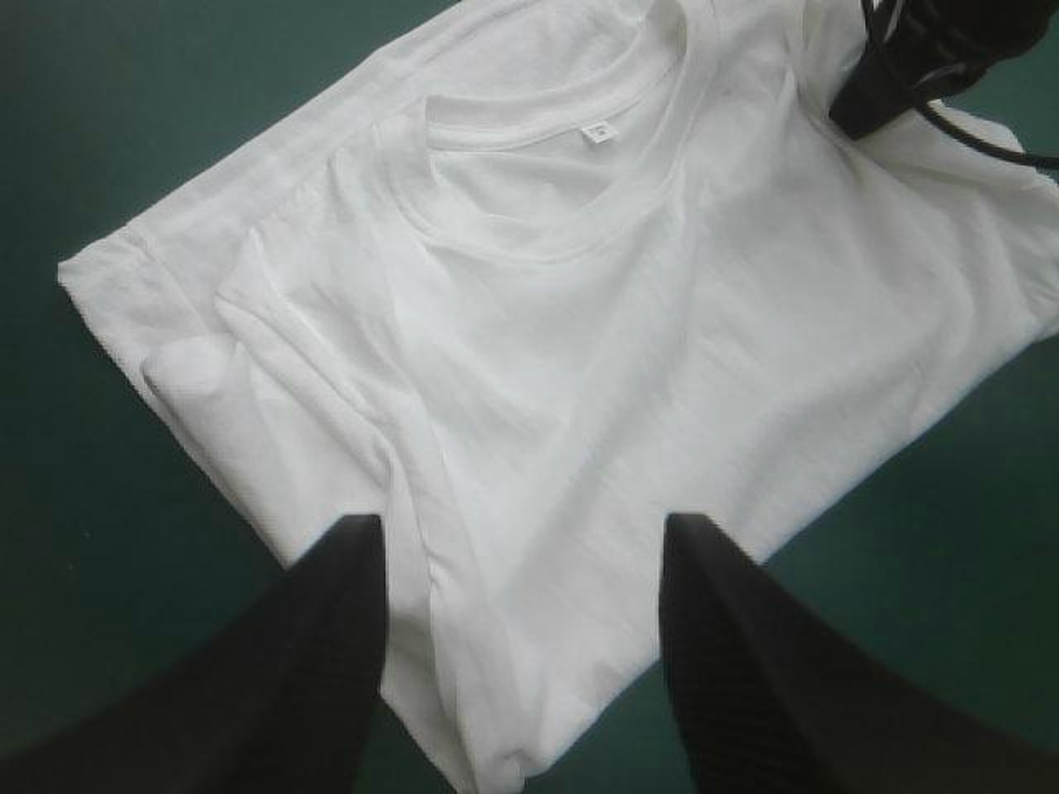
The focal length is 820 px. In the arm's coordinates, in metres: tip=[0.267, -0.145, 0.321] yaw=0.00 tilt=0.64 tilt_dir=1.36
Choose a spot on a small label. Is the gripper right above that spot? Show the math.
Small label: at (594, 136)
Going straight down, the gripper lands at: (453, 577)
Offset right in the image ≈ 0.076 m
Offset up in the image ≈ 0.213 m
Image right, in the arm's axes = (cos(yaw), sin(yaw)) = (cos(0.00), sin(0.00)) = (1.000, 0.000)
Image up, in the arm's axes = (-sin(yaw), cos(yaw)) = (0.000, 1.000)
Move = offset right * image right + offset up * image up = 0.076 * (1.000, 0.000) + 0.213 * (0.000, 1.000) = (0.076, 0.213) m
New position = tip + move = (0.267, -0.145) + (0.076, 0.213) = (0.343, 0.068) m
Distance to move = sqrt(0.076^2 + 0.213^2) = 0.226 m
Lined up (within 0.02 m)? 0.226 >= 0.02, so no
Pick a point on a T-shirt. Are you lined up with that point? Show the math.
T-shirt: at (695, 331)
Going straight down, the gripper lands at: (453, 577)
Offset right in the image ≈ 0.120 m
Offset up in the image ≈ 0.111 m
Image right, in the arm's axes = (cos(yaw), sin(yaw)) = (cos(0.00), sin(0.00)) = (1.000, 0.000)
Image up, in the arm's axes = (-sin(yaw), cos(yaw)) = (0.000, 1.000)
Move = offset right * image right + offset up * image up = 0.120 * (1.000, 0.000) + 0.111 * (0.000, 1.000) = (0.120, 0.111) m
New position = tip + move = (0.267, -0.145) + (0.120, 0.111) = (0.387, -0.034) m
Distance to move = sqrt(0.120^2 + 0.111^2) = 0.163 m
Lined up (within 0.02 m)? 0.163 >= 0.02, so no
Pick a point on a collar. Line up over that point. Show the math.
Collar: at (546, 252)
Going straight down, the gripper lands at: (453, 577)
Offset right in the image ≈ 0.049 m
Offset up in the image ≈ 0.150 m
Image right, in the arm's axes = (cos(yaw), sin(yaw)) = (cos(0.00), sin(0.00)) = (1.000, 0.000)
Image up, in the arm's axes = (-sin(yaw), cos(yaw)) = (0.000, 1.000)
Move = offset right * image right + offset up * image up = 0.049 * (1.000, 0.000) + 0.150 * (0.000, 1.000) = (0.049, 0.150) m
New position = tip + move = (0.267, -0.145) + (0.049, 0.150) = (0.316, 0.005) m
Distance to move = sqrt(0.049^2 + 0.150^2) = 0.158 m
Lined up before moving (within 0.02 m)? 0.158 >= 0.02, so no
